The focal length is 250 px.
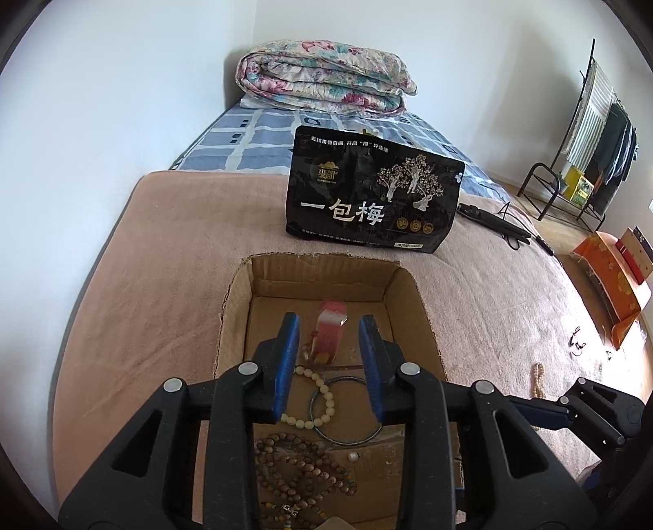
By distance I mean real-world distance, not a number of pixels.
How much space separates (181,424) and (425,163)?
1.131 feet

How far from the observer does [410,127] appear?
3.338ft

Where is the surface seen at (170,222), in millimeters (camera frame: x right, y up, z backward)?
(-238, 53, -327)

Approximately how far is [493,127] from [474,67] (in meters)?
0.513

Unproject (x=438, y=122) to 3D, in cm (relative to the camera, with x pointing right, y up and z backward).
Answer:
(76.1, 91.9, -142.7)

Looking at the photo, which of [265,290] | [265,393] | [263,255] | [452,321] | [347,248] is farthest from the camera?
[347,248]

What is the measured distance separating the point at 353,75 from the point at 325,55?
14.7cm

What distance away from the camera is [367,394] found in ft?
0.694

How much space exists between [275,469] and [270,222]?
315 mm

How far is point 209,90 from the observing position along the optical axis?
2.065 ft

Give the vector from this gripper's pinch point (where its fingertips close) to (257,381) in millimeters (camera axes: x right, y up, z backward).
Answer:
(-24, -9, 52)

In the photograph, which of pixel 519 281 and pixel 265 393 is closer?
pixel 265 393

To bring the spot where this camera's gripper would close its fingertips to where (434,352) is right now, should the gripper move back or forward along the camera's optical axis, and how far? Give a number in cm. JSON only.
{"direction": "forward", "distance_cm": 6.1}

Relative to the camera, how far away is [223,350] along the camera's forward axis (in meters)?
0.170

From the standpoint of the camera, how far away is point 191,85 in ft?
1.600

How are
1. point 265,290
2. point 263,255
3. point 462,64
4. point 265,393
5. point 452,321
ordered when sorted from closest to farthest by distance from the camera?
1. point 265,393
2. point 263,255
3. point 265,290
4. point 452,321
5. point 462,64

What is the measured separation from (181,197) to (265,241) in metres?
0.184

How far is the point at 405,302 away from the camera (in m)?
0.246

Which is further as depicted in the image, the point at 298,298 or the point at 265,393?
the point at 298,298

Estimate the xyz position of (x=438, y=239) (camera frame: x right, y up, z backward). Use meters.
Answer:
(0.166, 0.027, -0.351)

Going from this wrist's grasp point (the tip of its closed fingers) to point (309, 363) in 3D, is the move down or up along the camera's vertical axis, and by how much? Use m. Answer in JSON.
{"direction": "down", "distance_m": 0.066}

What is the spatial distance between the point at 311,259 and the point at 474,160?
1.982m

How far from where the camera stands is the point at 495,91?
1202 mm

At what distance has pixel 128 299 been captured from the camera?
22.9 centimetres

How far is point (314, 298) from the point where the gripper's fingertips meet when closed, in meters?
0.147

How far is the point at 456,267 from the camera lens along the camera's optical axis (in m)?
0.365

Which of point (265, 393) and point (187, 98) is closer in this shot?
point (265, 393)
